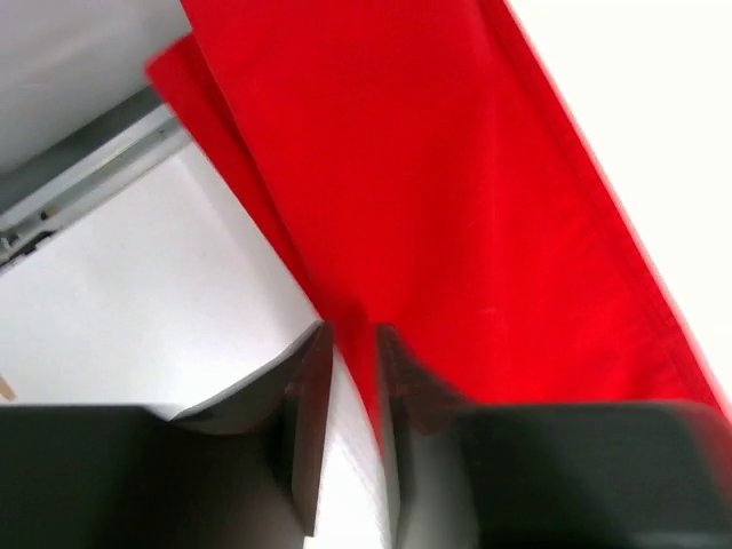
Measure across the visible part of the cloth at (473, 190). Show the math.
Actual size ≈ 16.4 cm
Edges: (303, 286), (577, 133)
Apparent size = √((577 - 303)² + (286 - 133)²) = 314 px
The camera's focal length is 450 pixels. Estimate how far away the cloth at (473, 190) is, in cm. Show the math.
Distance = focal length · actual size / apparent size = 450 · 16.4 / 314 = 23.5 cm
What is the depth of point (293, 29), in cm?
21.0
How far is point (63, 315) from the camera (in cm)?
25.7
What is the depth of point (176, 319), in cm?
25.7
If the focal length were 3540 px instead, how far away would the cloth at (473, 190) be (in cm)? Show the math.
Distance = focal length · actual size / apparent size = 3540 · 16.4 / 314 = 184.9 cm
